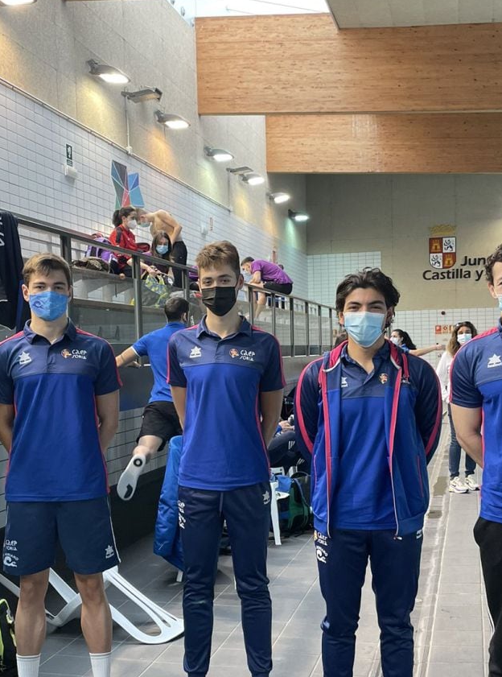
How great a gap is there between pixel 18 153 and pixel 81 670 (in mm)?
5656

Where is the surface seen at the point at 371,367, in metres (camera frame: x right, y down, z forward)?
(0.43, 0.11, 3.09)

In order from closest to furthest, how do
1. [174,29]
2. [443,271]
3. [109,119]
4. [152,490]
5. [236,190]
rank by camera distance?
[152,490] < [109,119] < [174,29] < [236,190] < [443,271]

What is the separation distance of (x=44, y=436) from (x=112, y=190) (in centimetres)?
777

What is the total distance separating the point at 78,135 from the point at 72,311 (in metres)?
4.92

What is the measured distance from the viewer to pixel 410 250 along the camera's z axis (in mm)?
23026

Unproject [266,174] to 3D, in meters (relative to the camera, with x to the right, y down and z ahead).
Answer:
(0.33, -3.52, 18.76)

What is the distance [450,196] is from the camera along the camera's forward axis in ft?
75.1

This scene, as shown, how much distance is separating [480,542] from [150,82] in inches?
404

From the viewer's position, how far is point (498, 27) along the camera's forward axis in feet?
39.2

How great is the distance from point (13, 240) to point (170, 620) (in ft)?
7.24

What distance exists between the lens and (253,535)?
3280 mm

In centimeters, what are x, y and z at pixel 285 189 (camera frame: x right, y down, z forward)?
(81, -355, 2080)

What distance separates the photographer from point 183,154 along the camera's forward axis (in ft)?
44.1

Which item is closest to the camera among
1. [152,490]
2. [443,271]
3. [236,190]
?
[152,490]

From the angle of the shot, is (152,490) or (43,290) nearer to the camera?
(43,290)

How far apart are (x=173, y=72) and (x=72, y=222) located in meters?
4.46

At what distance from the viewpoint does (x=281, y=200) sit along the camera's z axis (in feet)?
63.9

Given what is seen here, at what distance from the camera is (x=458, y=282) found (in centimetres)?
2271

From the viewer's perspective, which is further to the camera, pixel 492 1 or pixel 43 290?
pixel 492 1

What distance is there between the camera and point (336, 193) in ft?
76.7

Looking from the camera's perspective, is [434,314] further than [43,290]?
Yes

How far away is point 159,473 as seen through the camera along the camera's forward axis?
775 centimetres
